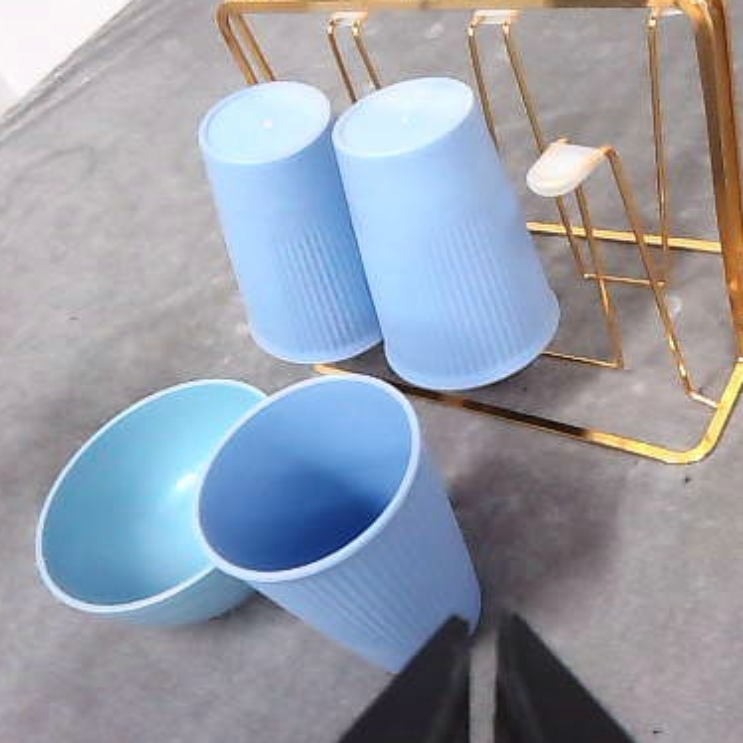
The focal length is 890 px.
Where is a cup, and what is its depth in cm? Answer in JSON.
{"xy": [465, 302], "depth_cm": 36.4}
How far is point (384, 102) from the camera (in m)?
0.35
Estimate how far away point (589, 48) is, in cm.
59.9
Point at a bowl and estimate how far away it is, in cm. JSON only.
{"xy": [120, 553], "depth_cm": 42.1}
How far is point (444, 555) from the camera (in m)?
0.32
